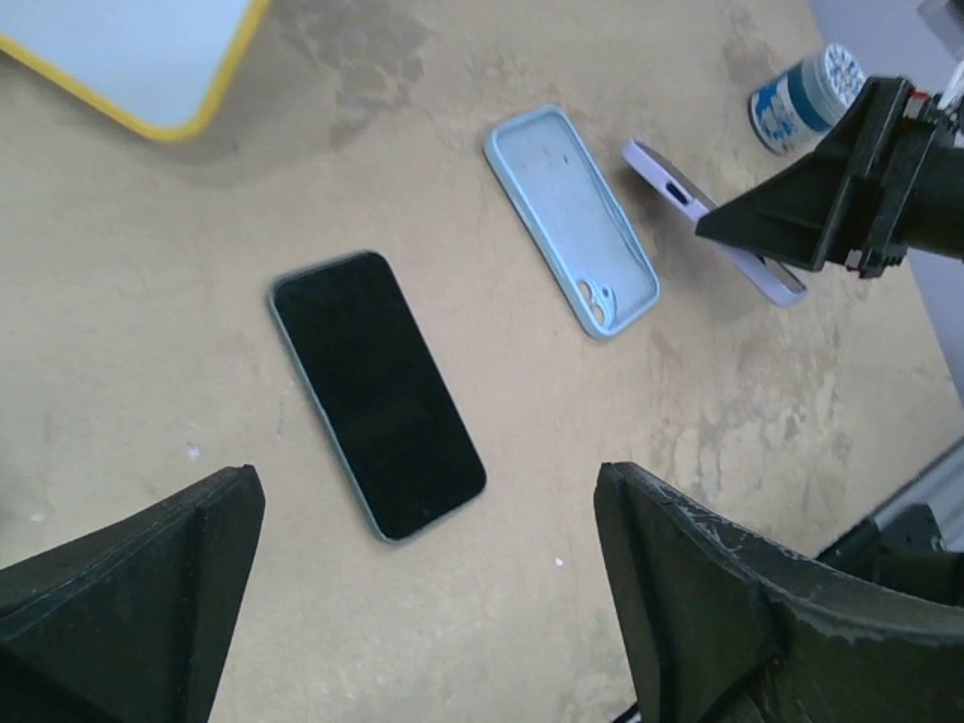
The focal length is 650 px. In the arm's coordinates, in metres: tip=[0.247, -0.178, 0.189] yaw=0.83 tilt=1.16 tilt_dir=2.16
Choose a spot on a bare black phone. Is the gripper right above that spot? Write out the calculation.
Bare black phone: at (345, 323)
Where the gripper would land: (260, 509)
Gap right in the picture ≈ 0.034 m
Gap up in the picture ≈ 0.095 m
Picture right, in the arm's axes = (cos(yaw), sin(yaw)) = (cos(0.83), sin(0.83)) = (0.675, 0.738)
Picture up, in the arm's axes = (-sin(yaw), cos(yaw)) = (-0.738, 0.675)
Move = gap right · picture right + gap up · picture up = 0.034 · (0.675, 0.738) + 0.095 · (-0.738, 0.675) = (-0.047, 0.089) m
Goal = tip + move = (0.247, -0.178) + (-0.047, 0.089) = (0.200, -0.089) m
Distance to move = √((-0.047)² + 0.089²) = 0.101 m
Lined up (within 0.02 m)? 0.101 ≥ 0.02, so no
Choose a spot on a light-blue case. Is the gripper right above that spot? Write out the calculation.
Light-blue case: at (536, 154)
Where the gripper would land: (260, 509)
Gap right in the picture ≈ 0.158 m
Gap up in the picture ≈ 0.234 m
Picture right, in the arm's axes = (cos(yaw), sin(yaw)) = (cos(0.83), sin(0.83)) = (0.675, 0.738)
Picture up, in the arm's axes = (-sin(yaw), cos(yaw)) = (-0.738, 0.675)
Move = gap right · picture right + gap up · picture up = 0.158 · (0.675, 0.738) + 0.234 · (-0.738, 0.675) = (-0.066, 0.275) m
Goal = tip + move = (0.247, -0.178) + (-0.066, 0.275) = (0.181, 0.097) m
Distance to move = √((-0.066)² + 0.275²) = 0.283 m
Lined up (within 0.02 m)? 0.283 ≥ 0.02, so no
